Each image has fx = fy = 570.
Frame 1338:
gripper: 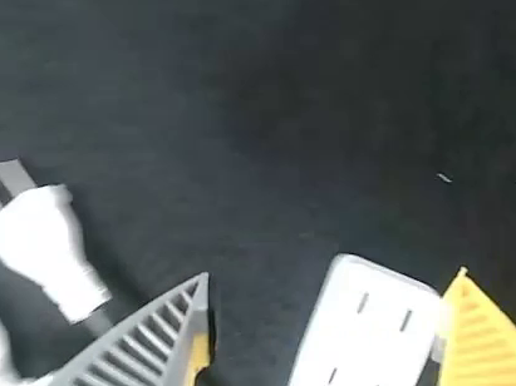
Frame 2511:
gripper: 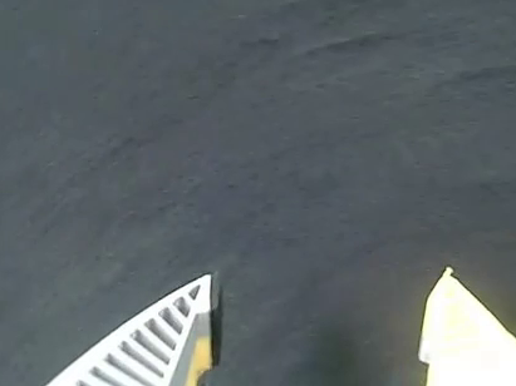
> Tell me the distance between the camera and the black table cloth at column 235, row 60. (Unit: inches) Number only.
6.9
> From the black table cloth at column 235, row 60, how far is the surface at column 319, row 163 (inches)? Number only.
1.7
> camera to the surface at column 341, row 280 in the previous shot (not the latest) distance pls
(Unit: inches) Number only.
6.2
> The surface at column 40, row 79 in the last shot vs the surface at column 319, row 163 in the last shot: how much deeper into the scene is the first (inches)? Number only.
1.2
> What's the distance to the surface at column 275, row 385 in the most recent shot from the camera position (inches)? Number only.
5.8
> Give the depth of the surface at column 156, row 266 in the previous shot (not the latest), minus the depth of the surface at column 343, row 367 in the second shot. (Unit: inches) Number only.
1.1
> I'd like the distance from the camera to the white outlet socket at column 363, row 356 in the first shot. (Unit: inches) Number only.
6.2
